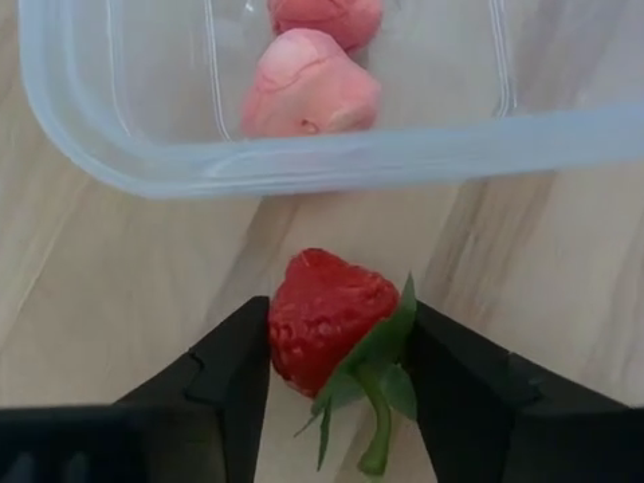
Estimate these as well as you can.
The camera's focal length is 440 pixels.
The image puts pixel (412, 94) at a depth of 122 mm.
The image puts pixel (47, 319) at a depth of 110 mm.
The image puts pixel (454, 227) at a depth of 117 mm.
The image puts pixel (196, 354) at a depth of 73 mm.
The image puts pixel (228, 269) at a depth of 114 mm.
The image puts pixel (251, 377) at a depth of 77 mm.
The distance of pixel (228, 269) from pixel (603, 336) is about 98 mm.
